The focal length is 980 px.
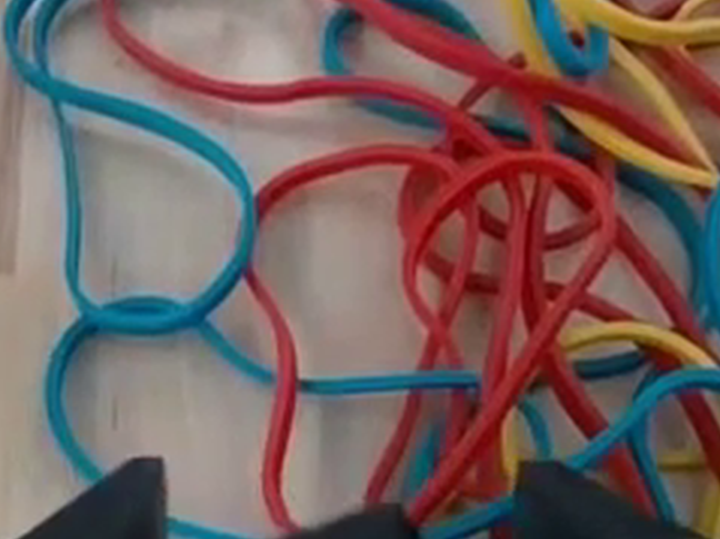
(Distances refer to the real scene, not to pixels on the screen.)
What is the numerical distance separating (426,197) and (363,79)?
22 mm

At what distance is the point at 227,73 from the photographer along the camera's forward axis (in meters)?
0.17

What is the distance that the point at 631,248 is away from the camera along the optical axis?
150mm

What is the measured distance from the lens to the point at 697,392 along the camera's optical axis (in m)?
0.14

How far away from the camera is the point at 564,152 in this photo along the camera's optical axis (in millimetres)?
156

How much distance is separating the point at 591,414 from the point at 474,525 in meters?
0.02

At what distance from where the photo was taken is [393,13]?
0.16m

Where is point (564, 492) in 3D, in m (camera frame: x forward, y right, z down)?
(0.098, 0.020, 0.022)

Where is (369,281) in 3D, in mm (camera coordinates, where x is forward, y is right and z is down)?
(146, 1, 2)

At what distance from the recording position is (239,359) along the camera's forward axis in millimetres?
135

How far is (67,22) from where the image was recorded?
6.58 inches

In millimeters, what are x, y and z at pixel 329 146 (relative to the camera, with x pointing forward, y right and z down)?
(158, -5, -20)

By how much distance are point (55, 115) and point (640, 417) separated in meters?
0.10

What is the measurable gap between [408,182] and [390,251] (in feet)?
0.04

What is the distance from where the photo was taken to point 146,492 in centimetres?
9.3

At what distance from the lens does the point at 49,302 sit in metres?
0.14
